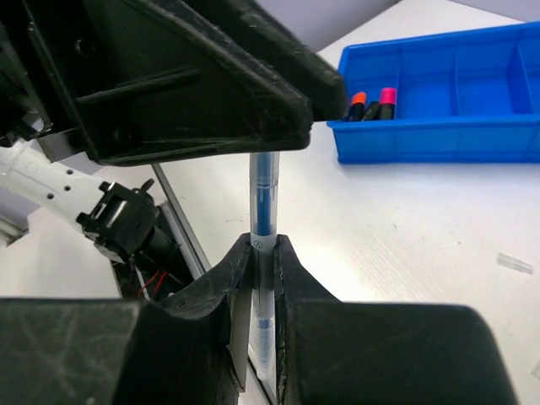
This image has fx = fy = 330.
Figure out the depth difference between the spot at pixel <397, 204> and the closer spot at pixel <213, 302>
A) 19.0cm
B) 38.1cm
B
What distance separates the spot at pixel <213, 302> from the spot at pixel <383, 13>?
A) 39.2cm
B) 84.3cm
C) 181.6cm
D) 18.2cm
B
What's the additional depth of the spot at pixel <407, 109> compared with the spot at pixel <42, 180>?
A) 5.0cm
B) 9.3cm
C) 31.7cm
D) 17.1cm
D
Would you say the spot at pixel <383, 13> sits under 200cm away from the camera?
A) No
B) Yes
B
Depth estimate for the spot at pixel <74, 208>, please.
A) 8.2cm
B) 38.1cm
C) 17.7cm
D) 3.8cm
B
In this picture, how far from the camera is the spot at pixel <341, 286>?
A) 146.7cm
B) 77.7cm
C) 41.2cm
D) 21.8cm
C
